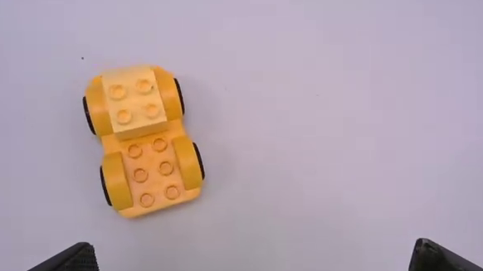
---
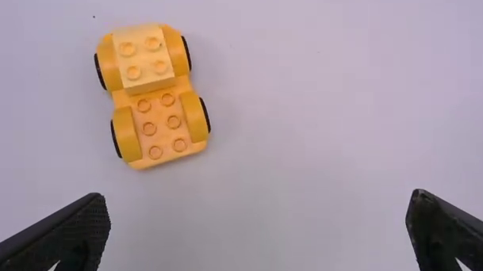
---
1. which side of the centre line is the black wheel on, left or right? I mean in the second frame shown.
left
